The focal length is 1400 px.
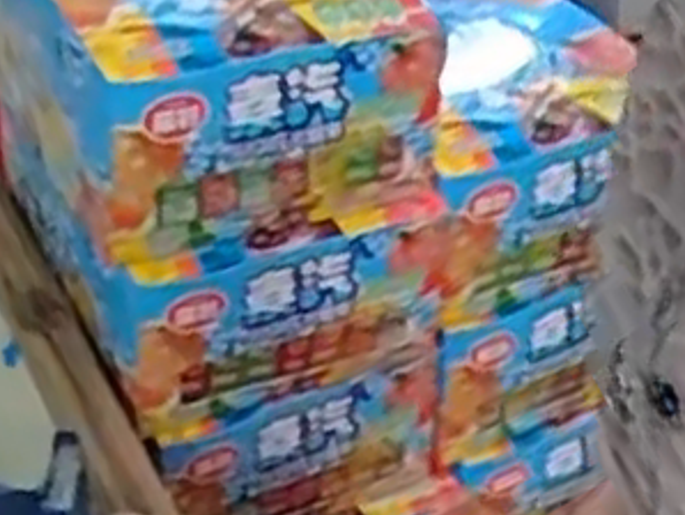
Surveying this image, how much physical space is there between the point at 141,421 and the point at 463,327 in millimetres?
167

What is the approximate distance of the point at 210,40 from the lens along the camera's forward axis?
549mm

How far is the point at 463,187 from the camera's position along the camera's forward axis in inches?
25.24

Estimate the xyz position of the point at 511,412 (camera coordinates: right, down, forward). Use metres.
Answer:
(0.088, 0.081, 0.732)

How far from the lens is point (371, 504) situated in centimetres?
71.6

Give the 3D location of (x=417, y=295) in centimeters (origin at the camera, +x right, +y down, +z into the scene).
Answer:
(3.4, 1.7, 64.5)

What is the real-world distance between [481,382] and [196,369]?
0.17 meters

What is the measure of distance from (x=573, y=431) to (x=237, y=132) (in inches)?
11.82

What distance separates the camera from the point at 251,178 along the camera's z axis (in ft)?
1.88

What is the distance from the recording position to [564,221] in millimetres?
680

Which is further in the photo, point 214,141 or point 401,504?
point 401,504

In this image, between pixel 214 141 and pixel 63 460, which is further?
pixel 214 141

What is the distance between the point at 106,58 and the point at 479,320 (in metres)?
0.24

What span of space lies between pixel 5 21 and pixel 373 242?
0.20m

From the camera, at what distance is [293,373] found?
0.64 m

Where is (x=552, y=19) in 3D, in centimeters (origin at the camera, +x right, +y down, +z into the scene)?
(11.3, -12.8, 75.3)

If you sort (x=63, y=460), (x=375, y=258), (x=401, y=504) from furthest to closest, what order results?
(x=401, y=504) > (x=375, y=258) > (x=63, y=460)

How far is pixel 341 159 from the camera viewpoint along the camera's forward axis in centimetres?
59.4

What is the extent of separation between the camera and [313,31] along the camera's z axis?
22.34 inches

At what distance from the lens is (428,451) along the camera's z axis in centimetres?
71.8

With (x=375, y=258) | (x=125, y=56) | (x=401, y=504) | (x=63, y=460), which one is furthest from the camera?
(x=401, y=504)

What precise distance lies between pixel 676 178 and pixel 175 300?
330 millimetres

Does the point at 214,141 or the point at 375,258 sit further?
the point at 375,258
